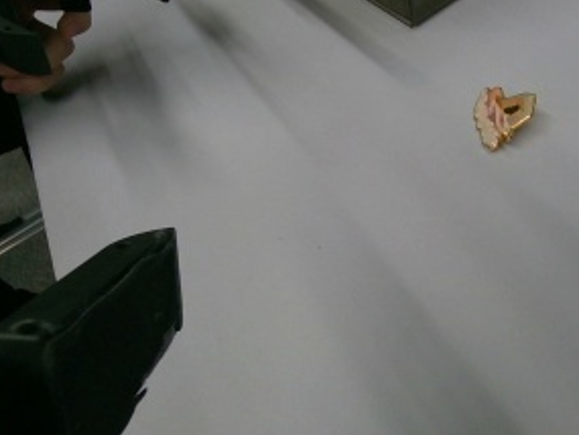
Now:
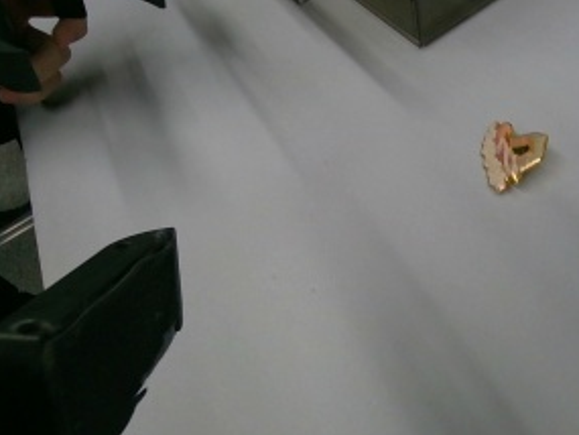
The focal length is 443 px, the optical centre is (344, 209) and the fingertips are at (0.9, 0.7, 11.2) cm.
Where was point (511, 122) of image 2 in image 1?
[501, 87]
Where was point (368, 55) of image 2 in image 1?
[363, 37]
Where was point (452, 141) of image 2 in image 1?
[446, 108]
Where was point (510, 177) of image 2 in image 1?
[502, 135]
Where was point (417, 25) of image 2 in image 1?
[409, 6]
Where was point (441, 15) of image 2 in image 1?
out of view
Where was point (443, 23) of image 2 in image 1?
[433, 5]
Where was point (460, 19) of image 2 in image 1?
[448, 1]
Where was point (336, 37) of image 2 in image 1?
[330, 21]
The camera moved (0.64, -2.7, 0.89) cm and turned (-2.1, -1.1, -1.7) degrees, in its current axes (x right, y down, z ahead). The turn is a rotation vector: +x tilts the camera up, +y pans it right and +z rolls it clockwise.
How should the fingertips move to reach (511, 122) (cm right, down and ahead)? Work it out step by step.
Match in image 1: (501, 87)
Lens distortion: small
Without the rotation = (501, 87) rotated by (2.1, 1.1, 1.7) degrees = (516, 73)
Shift in y = 73 - 122 = -49 px
Pixels from centre = 73 - 209 = -136 px
Depth = (focal length * move down - pixels from centre * move ahead) / shift = (443 * (-2.7) - (-136) * 0.89) / (-49) = (-1196.1 - (-121.04)) / (-49) = -1075.06 / (-49) = 21.9 cm
Right of the camera = (x - centre x) * depth / focal length = (511 - 344) * 21.9 / 443 = 8.3 cm
Down from the camera = (y - centre y) * depth / focal length = (122 - 209) * 21.9 / 443 = -4.3 cm
From the fingertips = (right, down, depth) - fingertips = (8.3, -4.3, 21.9) - (0.9, 0.7, 11.2) = (7.4, -5.0, 10.7) cm
Would closing now pinch that exact spot? no
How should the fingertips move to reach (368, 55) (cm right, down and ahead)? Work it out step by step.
Match in image 1: (363, 37)
Lens distortion: small
Without the rotation = (363, 37) rotated by (2.1, 1.1, 1.7) degrees = (377, 19)
Shift in y = 19 - 55 = -36 px
Pixels from centre = 19 - 209 = -190 px
Depth = (focal length * move down - pixels from centre * move ahead) / shift = (443 * (-2.7) - (-190) * 0.89) / (-36) = (-1196.1 - (-169.1)) / (-36) = -1027 / (-36) = 28.5 cm
Right of the camera = (x - centre x) * depth / focal length = (368 - 344) * 28.5 / 443 = 1.5 cm
Down from the camera = (y - centre y) * depth / focal length = (55 - 209) * 28.5 / 443 = -9.9 cm
From the fingertips = (right, down, depth) - fingertips = (1.5, -9.9, 28.5) - (0.9, 0.7, 11.2) = (0.6, -10.6, 17.3) cm
Would closing now pinch that exact spot? no
